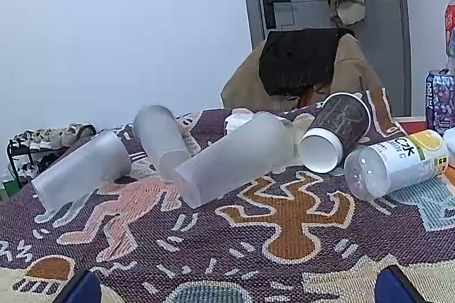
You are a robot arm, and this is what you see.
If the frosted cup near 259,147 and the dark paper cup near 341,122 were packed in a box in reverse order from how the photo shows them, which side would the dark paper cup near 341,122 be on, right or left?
left
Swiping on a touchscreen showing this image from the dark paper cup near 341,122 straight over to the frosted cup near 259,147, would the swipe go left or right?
left
